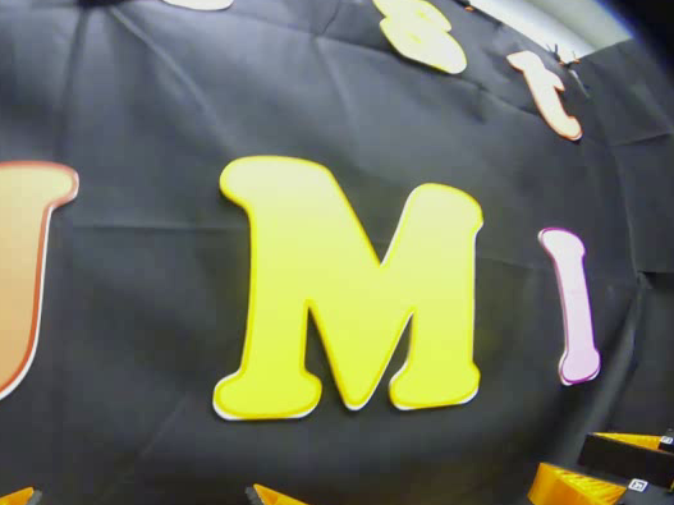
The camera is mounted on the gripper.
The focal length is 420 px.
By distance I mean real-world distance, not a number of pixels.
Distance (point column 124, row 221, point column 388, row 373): 32.3 centimeters
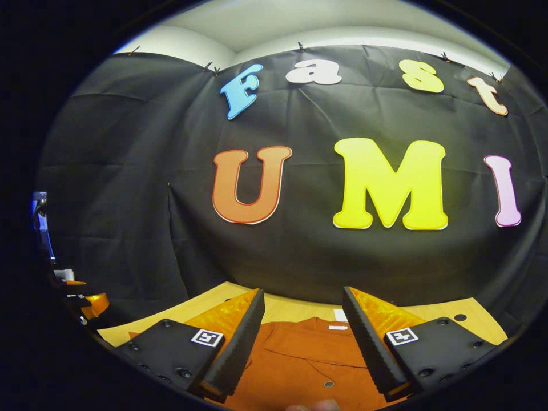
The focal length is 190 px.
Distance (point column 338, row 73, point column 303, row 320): 105.4 centimeters
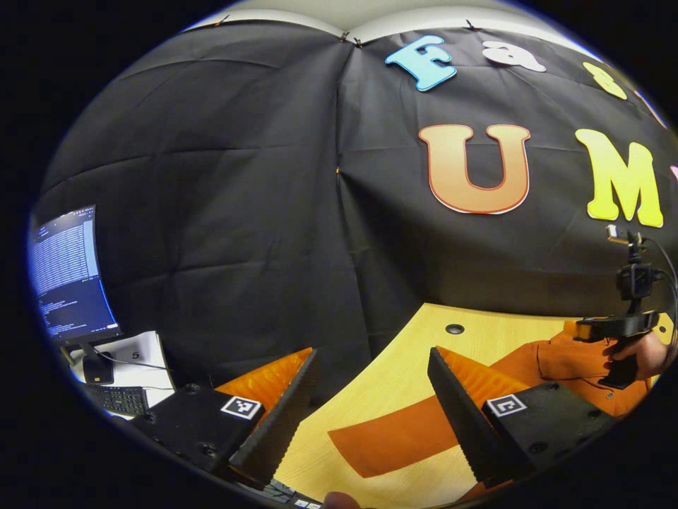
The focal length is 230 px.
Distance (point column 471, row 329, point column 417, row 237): 34.6 centimeters
